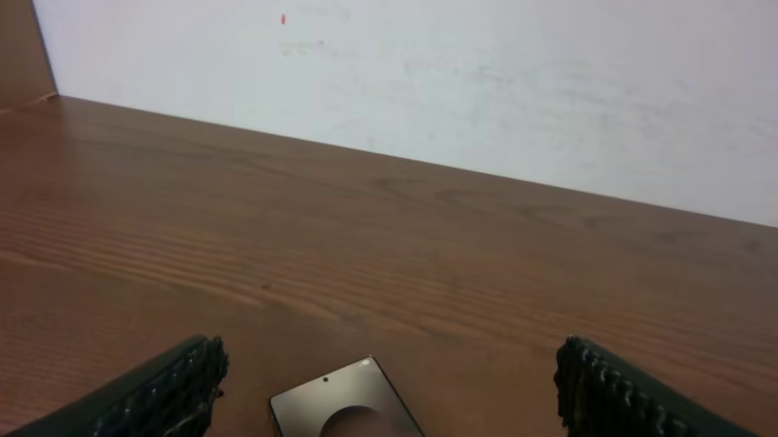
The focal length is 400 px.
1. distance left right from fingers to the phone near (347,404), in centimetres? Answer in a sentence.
Laterally, the phone near (347,404) lies away from the gripper tips by 2.8 cm to the left.
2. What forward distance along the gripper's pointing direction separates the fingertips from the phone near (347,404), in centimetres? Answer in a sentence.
In the gripper's forward direction, the gap from the tips to the phone near (347,404) measures 9.9 cm.
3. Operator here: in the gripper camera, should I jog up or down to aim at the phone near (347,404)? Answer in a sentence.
To point straight at the phone near (347,404), the robot's hand shifts in its camera picture down.
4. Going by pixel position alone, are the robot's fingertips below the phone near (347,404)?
No.
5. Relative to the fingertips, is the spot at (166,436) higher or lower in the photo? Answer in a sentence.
In the photo, the spot at (166,436) appears lower than the fingertips.
